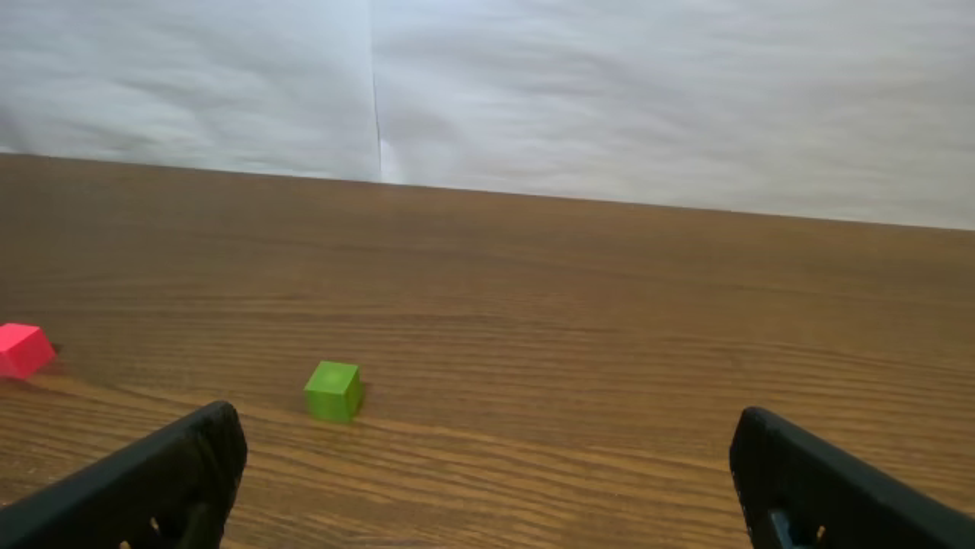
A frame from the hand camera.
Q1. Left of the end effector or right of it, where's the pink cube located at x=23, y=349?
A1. Pretty sure it's left.

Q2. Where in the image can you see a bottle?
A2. There isn't a bottle in this view.

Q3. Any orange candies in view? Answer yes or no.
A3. No.

